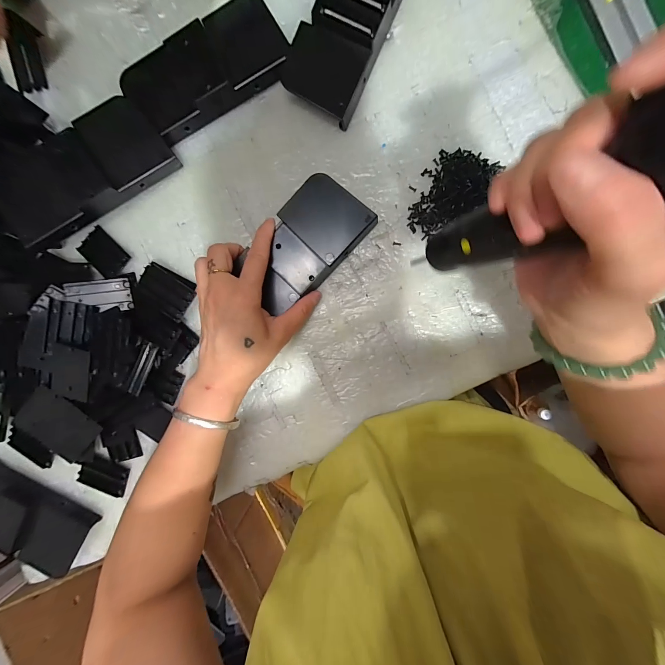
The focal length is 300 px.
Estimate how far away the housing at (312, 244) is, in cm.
28.0
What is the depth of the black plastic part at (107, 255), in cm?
31.3
